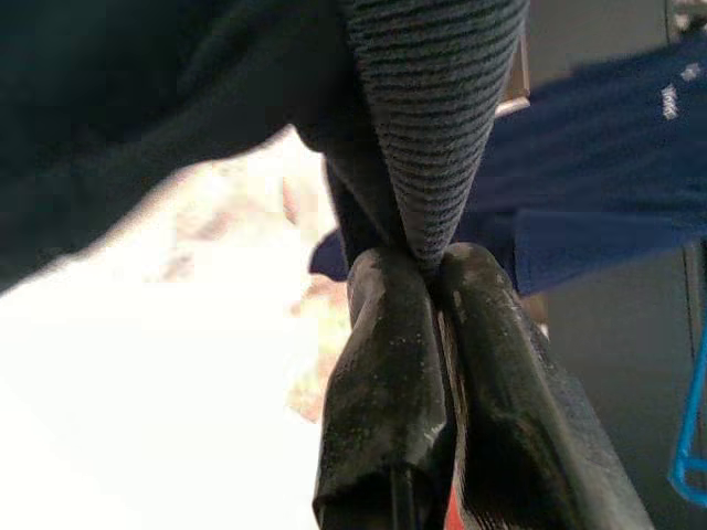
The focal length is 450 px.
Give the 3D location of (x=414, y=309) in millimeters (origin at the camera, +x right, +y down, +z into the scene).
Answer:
(9, 8, 65)

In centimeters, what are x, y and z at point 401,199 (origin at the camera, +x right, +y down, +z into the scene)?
(0.8, -1.0, 7.5)

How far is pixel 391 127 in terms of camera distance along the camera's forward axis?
0.210 feet

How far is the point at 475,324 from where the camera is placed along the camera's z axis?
64 millimetres

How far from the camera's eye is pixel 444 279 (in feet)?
0.24

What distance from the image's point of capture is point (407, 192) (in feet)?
0.24

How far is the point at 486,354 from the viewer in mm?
59

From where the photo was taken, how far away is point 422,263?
0.265 ft

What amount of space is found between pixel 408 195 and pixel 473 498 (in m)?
0.04

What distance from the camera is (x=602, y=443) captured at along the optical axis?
5.6 centimetres

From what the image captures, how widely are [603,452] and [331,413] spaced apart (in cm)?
3.4

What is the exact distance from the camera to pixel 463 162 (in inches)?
2.63

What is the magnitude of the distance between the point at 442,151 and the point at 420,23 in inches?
0.68

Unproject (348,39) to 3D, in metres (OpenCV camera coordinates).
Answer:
(-0.001, -0.030, 0.061)

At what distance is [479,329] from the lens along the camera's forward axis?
0.205ft

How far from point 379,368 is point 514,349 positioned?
18mm

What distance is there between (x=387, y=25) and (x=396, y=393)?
0.05 metres
